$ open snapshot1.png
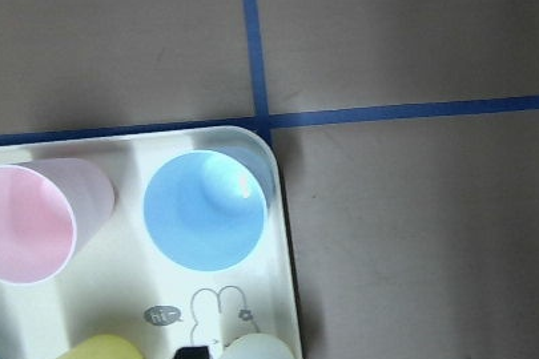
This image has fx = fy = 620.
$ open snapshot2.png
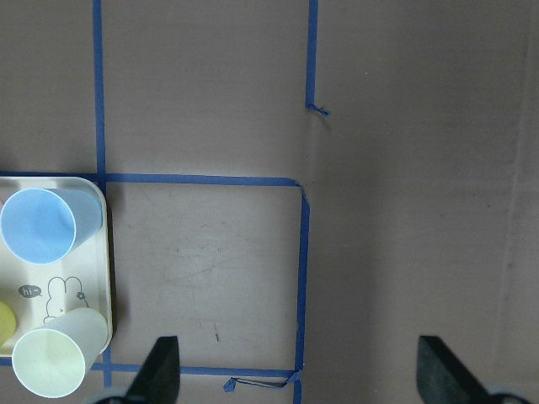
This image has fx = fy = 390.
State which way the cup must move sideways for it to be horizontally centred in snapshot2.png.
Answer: Right
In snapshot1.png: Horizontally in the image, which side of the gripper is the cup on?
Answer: Left
